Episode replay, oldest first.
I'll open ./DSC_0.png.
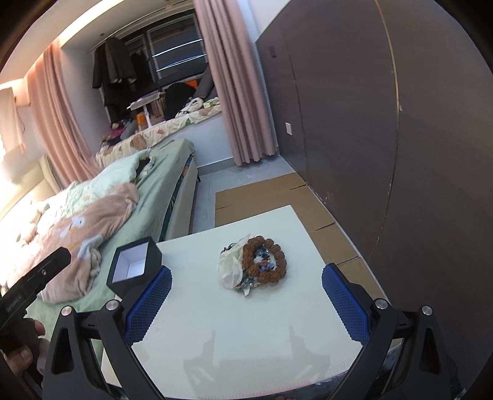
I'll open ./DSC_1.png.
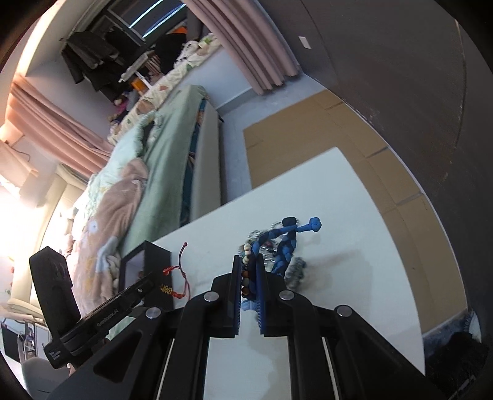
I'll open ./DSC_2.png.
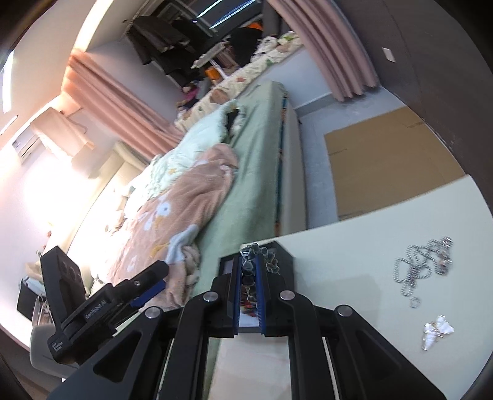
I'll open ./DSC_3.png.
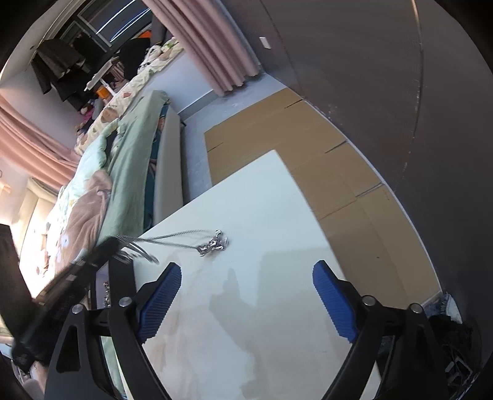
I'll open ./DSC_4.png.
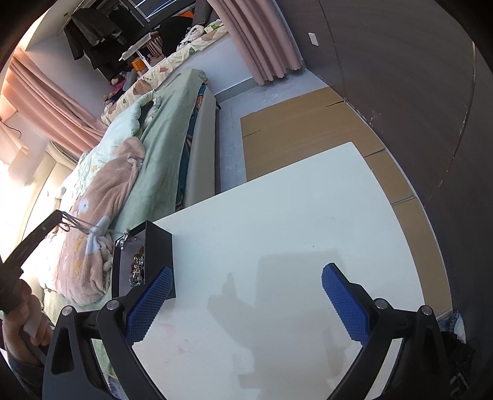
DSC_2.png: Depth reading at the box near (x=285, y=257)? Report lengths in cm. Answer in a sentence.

The camera sees the box near (x=285, y=257) at a depth of 25.4cm.

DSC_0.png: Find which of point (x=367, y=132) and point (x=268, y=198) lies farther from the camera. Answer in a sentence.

Of point (x=367, y=132) and point (x=268, y=198), the one farther from the camera is point (x=268, y=198).

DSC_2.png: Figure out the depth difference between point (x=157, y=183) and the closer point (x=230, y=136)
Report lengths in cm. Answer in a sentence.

Seen from the camera, point (x=157, y=183) lies further off than point (x=230, y=136) by about 26.5cm.

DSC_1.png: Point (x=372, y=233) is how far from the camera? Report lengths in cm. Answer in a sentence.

Along the camera's viewing axis, point (x=372, y=233) is 16.1cm out.

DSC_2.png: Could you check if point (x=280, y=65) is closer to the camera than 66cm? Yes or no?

No

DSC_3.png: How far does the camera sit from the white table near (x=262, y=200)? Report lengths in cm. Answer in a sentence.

From where the picture was taken, the white table near (x=262, y=200) is about 23.9cm away.

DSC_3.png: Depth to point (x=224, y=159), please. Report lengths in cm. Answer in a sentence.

Point (x=224, y=159) is at a depth of 102.5cm.

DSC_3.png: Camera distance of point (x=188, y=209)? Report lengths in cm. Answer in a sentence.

The camera is separated from point (x=188, y=209) by 30.0cm.

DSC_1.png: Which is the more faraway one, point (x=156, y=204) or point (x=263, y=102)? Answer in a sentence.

From the camera's viewpoint, the farther of point (x=156, y=204) and point (x=263, y=102) is point (x=263, y=102).

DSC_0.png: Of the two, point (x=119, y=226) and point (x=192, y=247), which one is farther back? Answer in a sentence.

Comparing how far point (x=119, y=226) and point (x=192, y=247) are from the camera, the farther is point (x=119, y=226).

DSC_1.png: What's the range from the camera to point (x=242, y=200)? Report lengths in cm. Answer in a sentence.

Point (x=242, y=200) sits 29.2cm from the camera.

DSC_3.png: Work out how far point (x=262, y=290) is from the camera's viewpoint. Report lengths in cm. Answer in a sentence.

Point (x=262, y=290) lies at roughly 19.1cm from the camera.

